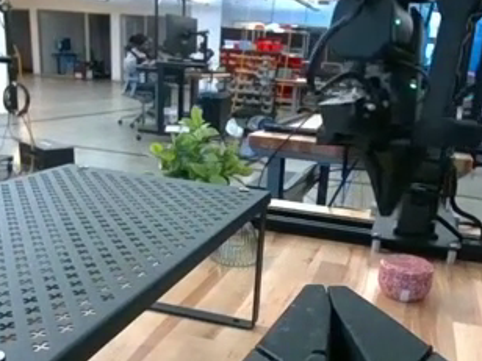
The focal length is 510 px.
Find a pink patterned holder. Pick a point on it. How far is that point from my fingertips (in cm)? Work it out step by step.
Where the fingertips would meet: at (327, 320), depth ~ 11.0 cm
Pink patterned holder: at (407, 271), depth ~ 58.9 cm
Forward = object depth - fingertip depth = 58.9 - 11.0 = 47.9 cm
Right of the fingertips ~ 13.7 cm
Down from the fingertips ~ 2.6 cm
Total distance = sqrt(forward**2 + right**2 + down**2) = sqrt(47.9**2 + 13.7**2 + 2.6**2) = 49.9 cm
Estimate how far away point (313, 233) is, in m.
0.790
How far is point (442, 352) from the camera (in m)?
0.489
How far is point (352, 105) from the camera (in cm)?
47.6
